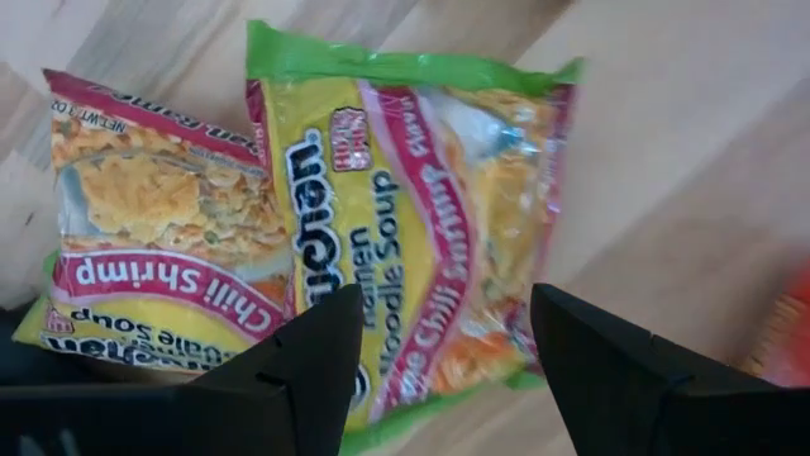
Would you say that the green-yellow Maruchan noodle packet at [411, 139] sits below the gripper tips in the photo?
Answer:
No.
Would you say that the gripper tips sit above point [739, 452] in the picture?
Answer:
Yes.
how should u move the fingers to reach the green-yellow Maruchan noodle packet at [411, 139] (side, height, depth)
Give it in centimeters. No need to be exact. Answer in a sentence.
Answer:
1 centimetre to the left, 4 centimetres up and 4 centimetres forward to get there.
